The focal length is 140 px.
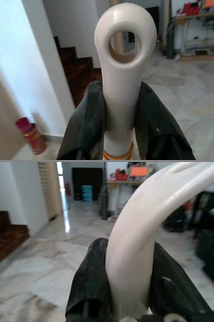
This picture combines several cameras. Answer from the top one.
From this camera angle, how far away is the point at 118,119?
0.075 meters

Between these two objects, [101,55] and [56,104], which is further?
[56,104]

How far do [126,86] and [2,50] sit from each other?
1.023m

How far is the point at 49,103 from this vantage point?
2.959 ft

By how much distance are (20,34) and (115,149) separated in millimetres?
881

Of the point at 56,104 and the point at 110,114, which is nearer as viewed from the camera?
the point at 110,114

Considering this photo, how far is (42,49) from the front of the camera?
780 millimetres

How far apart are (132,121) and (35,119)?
113.8 centimetres

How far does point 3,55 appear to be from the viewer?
0.836 metres

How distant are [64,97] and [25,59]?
34.6 cm

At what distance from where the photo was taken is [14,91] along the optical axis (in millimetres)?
943

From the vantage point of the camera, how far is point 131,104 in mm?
71

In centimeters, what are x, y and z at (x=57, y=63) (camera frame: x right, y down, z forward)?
(-33.5, -10.8, 88.0)

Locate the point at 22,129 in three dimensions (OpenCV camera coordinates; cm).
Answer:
(-57.1, 33.4, 89.2)

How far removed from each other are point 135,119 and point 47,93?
2.932 ft

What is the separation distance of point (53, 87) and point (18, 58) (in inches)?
10.72

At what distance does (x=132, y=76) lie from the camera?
0.063 meters

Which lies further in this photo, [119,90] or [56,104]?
[56,104]

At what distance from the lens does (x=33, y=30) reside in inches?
28.74

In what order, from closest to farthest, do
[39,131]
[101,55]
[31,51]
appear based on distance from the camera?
[101,55] → [31,51] → [39,131]

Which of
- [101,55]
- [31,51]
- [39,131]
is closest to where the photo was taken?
[101,55]

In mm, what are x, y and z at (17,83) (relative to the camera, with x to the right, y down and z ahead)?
(-615, 24, 901)

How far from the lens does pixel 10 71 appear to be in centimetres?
87.2
